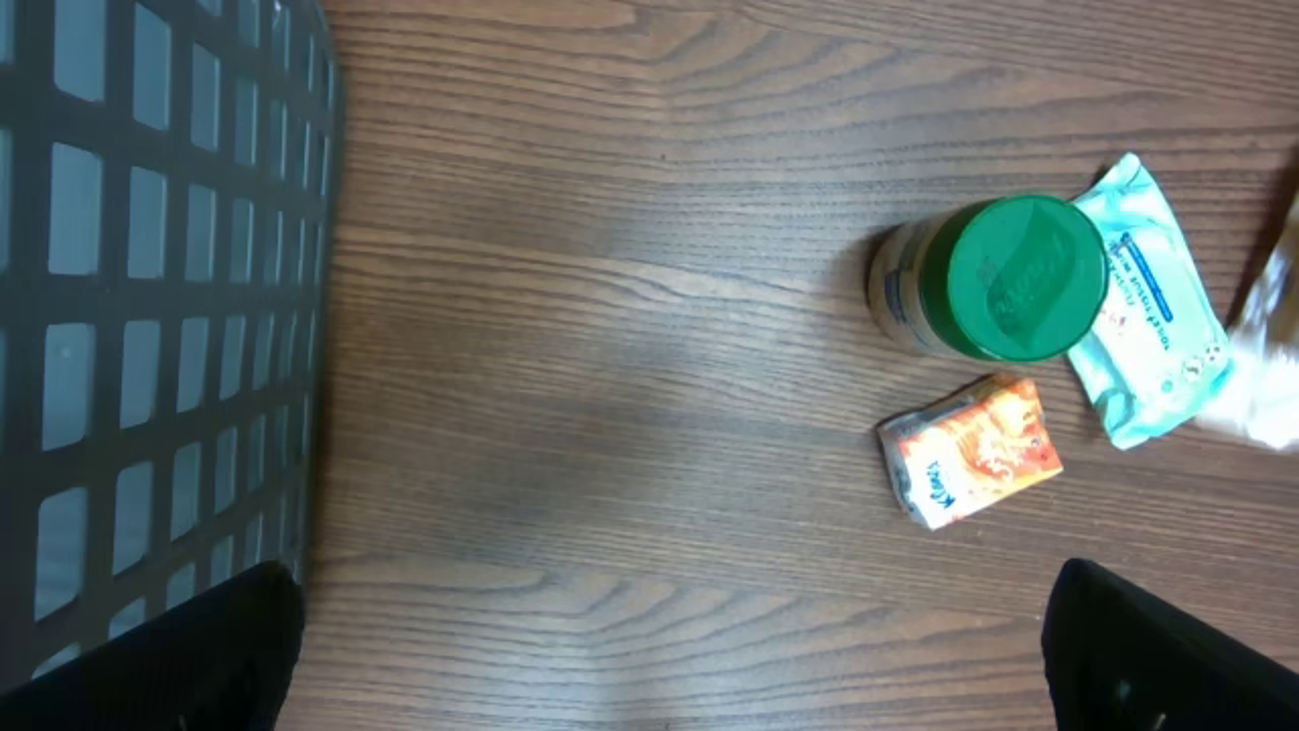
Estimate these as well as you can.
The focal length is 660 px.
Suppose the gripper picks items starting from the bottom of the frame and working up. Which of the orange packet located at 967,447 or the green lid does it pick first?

the orange packet

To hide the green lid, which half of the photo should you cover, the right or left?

right

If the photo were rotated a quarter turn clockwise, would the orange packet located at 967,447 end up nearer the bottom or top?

bottom

